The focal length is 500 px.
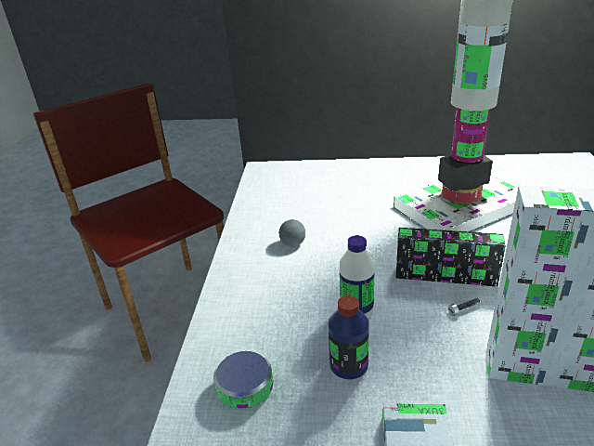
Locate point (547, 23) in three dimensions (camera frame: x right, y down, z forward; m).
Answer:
(0.581, -0.462, 1.167)

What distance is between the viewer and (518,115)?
128.8 centimetres

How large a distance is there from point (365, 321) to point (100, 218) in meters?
1.372

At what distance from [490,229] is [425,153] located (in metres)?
0.372

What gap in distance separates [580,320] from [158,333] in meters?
1.623

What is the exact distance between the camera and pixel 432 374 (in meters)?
0.747

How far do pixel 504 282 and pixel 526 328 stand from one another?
68mm

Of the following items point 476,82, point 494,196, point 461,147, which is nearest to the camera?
point 476,82

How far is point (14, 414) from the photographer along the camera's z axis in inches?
65.89

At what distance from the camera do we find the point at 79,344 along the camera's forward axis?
193.3 centimetres

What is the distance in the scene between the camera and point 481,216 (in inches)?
41.38

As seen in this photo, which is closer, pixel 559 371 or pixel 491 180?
pixel 559 371

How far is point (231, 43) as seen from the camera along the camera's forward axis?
4.071 feet

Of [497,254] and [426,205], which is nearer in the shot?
[497,254]

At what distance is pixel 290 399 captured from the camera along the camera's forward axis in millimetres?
726

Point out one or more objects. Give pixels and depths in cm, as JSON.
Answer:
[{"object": "box", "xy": [464, 173], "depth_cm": 105.4}, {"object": "bolt", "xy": [457, 308], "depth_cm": 83.8}, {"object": "bottle", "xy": [358, 274], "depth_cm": 79.8}, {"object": "can", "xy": [470, 136], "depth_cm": 101.6}]

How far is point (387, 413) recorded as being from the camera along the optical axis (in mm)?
662

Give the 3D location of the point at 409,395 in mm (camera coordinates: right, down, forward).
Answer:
(161, 246, 719)
